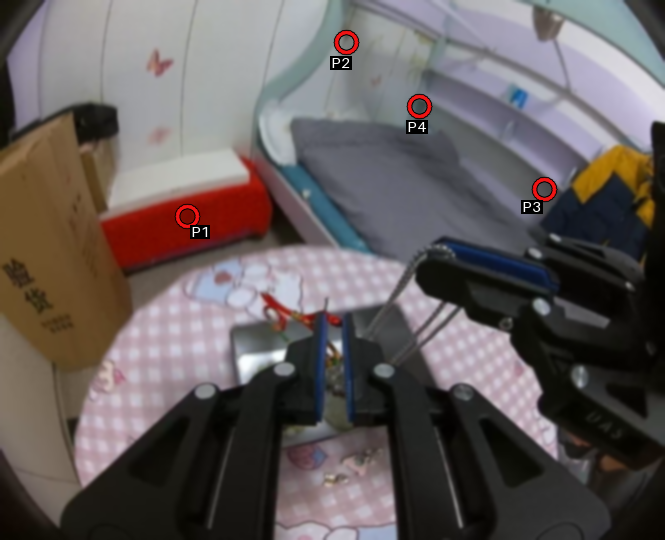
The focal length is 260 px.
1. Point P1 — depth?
~0.906 m
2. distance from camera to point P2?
~1.018 m
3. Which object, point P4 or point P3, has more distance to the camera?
point P4
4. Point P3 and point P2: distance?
~1.357 m
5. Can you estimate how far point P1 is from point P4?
~1.683 m
